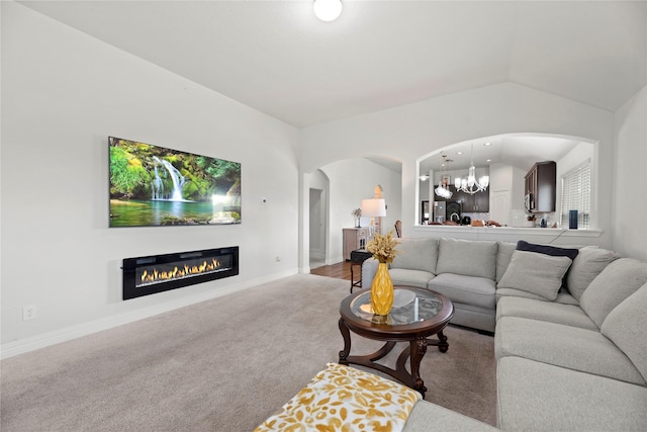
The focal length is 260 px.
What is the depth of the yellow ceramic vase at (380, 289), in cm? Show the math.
Edge pixels: (382, 262), (382, 316)
Actual span ≈ 40.6 cm
Span in pixels = 316 − 262 = 54 px
Depth = focal length × actual span ÷ span in pixels = 260 × 40.6 ÷ 54 = 195.5 cm
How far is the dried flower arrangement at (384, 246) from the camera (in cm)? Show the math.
Edge pixels: (366, 246), (398, 246)
Actual span ≈ 25.2 cm
Span in pixels = 398 − 366 = 32 px
Depth = focal length × actual span ÷ span in pixels = 260 × 25.2 ÷ 32 = 204.8 cm
